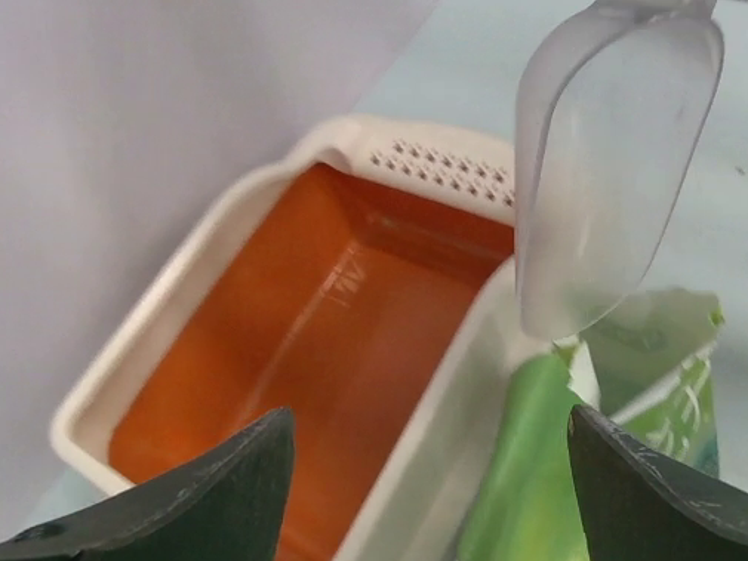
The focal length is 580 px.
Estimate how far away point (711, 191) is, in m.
0.533
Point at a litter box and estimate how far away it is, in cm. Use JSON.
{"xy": [338, 292], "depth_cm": 57.1}
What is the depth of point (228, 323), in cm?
50.0
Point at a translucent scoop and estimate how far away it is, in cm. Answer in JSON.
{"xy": [618, 86], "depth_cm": 16.0}
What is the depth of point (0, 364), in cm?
46.7
